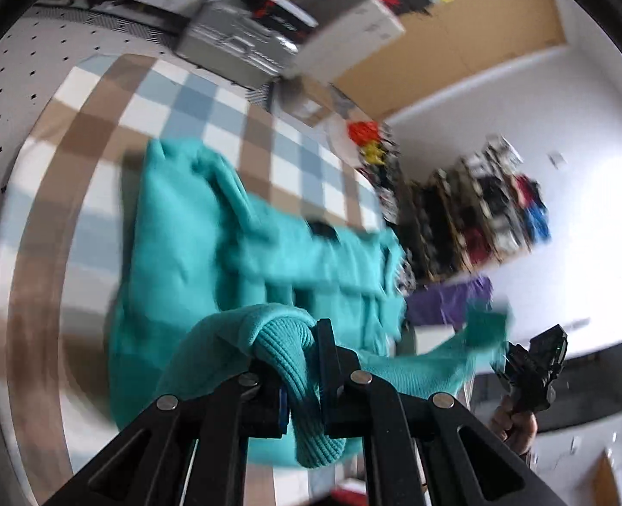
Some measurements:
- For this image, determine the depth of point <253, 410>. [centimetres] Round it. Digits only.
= 7
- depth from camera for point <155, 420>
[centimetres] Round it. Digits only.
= 5
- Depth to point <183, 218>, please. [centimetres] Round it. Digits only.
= 28
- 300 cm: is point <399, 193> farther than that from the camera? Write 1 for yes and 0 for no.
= 0
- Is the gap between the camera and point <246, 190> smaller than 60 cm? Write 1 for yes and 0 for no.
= 1
